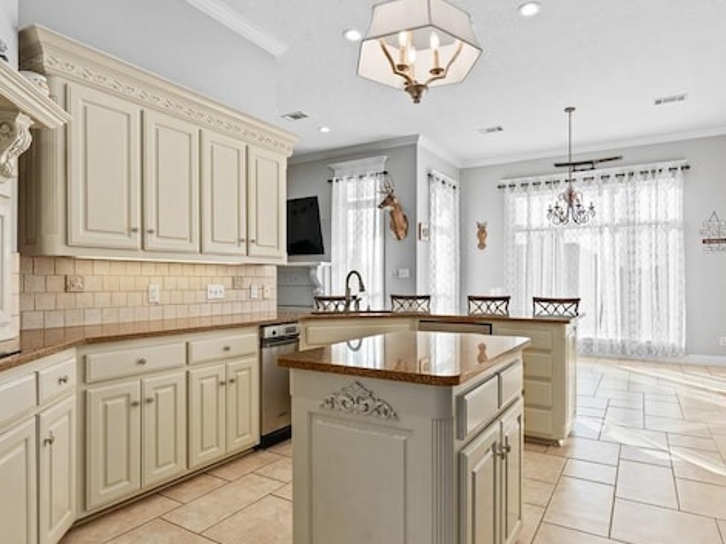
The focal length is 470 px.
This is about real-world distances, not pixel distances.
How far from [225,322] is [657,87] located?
488 cm

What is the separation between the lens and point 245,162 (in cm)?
367

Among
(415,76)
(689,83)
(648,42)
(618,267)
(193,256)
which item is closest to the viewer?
(415,76)

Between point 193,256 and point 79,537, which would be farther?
point 193,256

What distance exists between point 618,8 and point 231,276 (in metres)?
3.60

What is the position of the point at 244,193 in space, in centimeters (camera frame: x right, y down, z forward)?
(-90, -59, 365)

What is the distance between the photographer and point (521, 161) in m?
7.49

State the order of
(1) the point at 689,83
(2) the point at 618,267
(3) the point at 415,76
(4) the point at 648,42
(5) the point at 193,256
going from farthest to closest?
1. (2) the point at 618,267
2. (1) the point at 689,83
3. (4) the point at 648,42
4. (5) the point at 193,256
5. (3) the point at 415,76

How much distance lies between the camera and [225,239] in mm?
3503

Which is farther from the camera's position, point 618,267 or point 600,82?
point 618,267

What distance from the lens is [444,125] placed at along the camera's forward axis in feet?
20.2

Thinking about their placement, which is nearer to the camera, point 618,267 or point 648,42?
point 648,42

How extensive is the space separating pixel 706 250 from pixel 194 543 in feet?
22.7

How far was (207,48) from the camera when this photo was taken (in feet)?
11.9

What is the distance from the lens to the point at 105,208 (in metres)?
2.79

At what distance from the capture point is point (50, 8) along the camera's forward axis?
2.77m

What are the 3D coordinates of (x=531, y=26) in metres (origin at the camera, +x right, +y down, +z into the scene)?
(1.35, -1.95, 3.71)

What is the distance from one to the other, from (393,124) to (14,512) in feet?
18.0

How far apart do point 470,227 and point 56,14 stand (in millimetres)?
6284

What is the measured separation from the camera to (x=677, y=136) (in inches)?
247

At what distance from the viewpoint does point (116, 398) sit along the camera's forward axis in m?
2.44

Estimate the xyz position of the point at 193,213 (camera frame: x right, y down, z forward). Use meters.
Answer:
(-1.15, -0.39, 3.28)

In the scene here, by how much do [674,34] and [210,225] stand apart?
3988 millimetres
